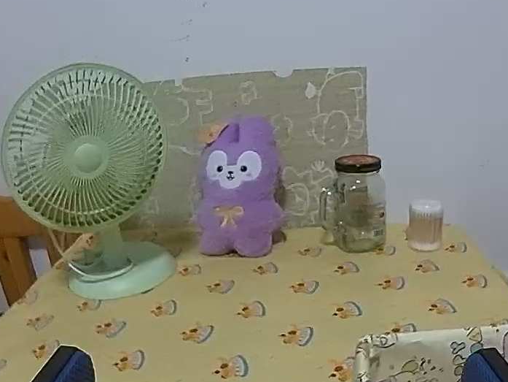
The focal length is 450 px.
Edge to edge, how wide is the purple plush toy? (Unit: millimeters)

124

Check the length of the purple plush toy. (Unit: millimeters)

229

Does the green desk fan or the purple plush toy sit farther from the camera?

purple plush toy

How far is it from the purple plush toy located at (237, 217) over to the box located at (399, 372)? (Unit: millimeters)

426

